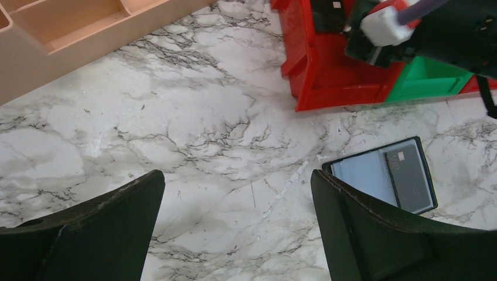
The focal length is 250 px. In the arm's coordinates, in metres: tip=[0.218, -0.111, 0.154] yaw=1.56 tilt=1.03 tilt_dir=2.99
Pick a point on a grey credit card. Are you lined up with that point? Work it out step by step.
Grey credit card: pixel (411, 189)
Spot straight below the gripper: (213, 177)
Offset right in the picture ≈ 0.263 m
Offset up in the picture ≈ -0.016 m
Picture right, in the arm's axes = (cos(yaw), sin(yaw)) = (cos(1.56), sin(1.56)) = (0.011, 1.000)
Picture up, in the arm's axes = (-sin(yaw), cos(yaw)) = (-1.000, 0.011)
Move = offset right × picture right + offset up × picture up = 0.263 × (0.011, 1.000) + (-0.016) × (-1.000, 0.011) = (0.019, 0.263) m
Goal = tip + move = (0.218, -0.111) + (0.019, 0.263) = (0.237, 0.152) m
Length of the move = √(0.019² + 0.263²) = 0.264 m
Lined up (within 0.02 m)? 0.264 ≥ 0.02, so no
